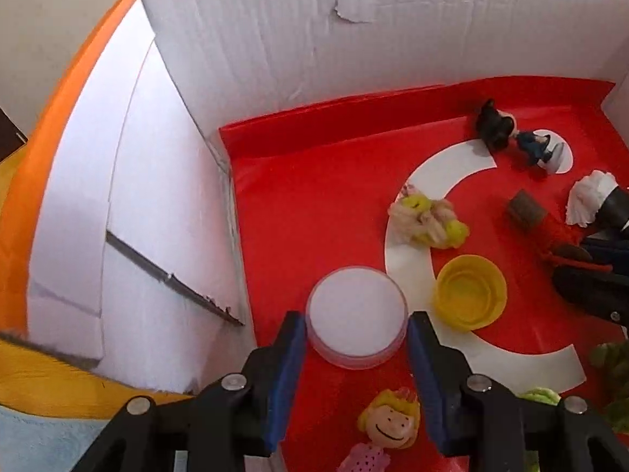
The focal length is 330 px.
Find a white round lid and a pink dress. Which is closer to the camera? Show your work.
White round lid: pixel (356, 309), depth ≈ 11.9 cm
Pink dress: pixel (362, 470), depth ≈ 9.5 cm
Depths: 9.5 < 11.9
Answer: pink dress
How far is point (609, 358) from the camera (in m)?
0.106
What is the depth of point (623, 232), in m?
0.131
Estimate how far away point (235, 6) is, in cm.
9.3
